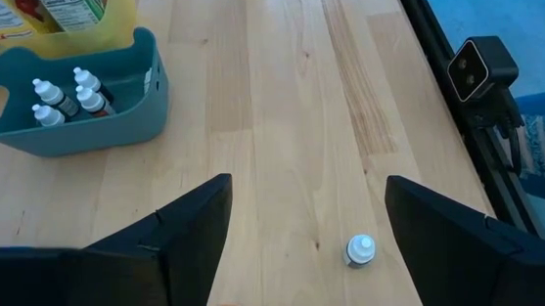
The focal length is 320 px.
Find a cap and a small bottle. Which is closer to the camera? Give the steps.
Cap: at (361, 246), depth ≈ 20.5 cm
Small bottle: at (53, 96), depth ≈ 29.7 cm
Compare the depths: 20.5 < 29.7
Closer to the camera: cap
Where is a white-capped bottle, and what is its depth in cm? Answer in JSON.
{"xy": [48, 115], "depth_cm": 27.7}
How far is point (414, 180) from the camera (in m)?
0.269
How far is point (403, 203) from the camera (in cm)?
9.2
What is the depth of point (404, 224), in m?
0.092
